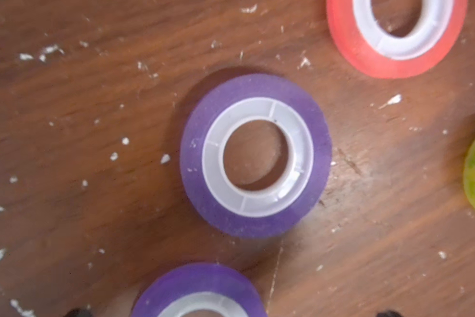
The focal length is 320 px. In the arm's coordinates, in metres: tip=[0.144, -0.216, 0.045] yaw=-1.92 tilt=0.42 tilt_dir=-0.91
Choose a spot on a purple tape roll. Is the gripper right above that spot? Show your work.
Purple tape roll: pixel (198, 286)
Where the gripper would land: (221, 269)
Gap right in the image ≈ -0.009 m
Gap up in the image ≈ -0.004 m
Image right, in the arm's axes = (cos(yaw), sin(yaw)) = (cos(-1.92), sin(-1.92)) = (-0.342, -0.940)
Image up, in the arm's axes = (-sin(yaw), cos(yaw)) = (0.940, -0.342)
Move = gap right × image right + gap up × image up = -0.009 × (-0.342, -0.940) + (-0.004) × (0.940, -0.342) = (-0.001, 0.010) m
Target = tip + move = (0.144, -0.216) + (-0.001, 0.010) = (0.143, -0.206) m
Distance to move = √((-0.001)² + 0.010²) = 0.010 m
Lined up (within 0.02 m)? 0.010 < 0.02, so yes
